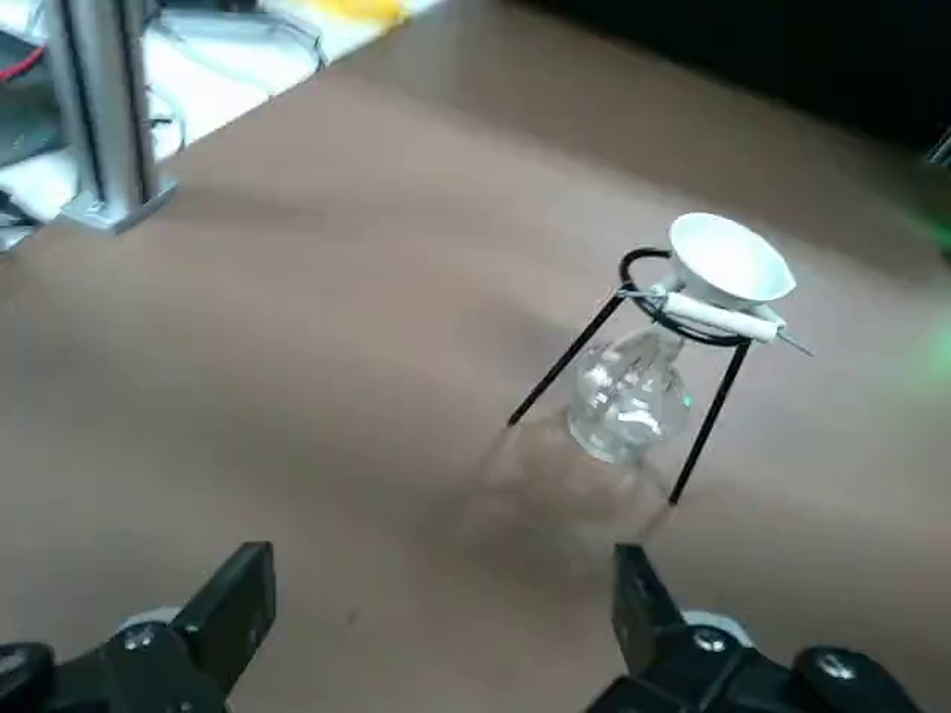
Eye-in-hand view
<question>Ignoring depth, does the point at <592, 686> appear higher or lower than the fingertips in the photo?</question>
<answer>Lower</answer>
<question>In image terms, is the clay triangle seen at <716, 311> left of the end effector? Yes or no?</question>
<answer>No</answer>
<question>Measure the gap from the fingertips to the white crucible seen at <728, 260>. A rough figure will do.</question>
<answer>Roughly 8 in</answer>
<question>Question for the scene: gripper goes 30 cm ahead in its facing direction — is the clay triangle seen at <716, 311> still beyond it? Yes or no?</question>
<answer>No</answer>
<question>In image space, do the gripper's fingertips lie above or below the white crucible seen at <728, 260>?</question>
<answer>Below</answer>
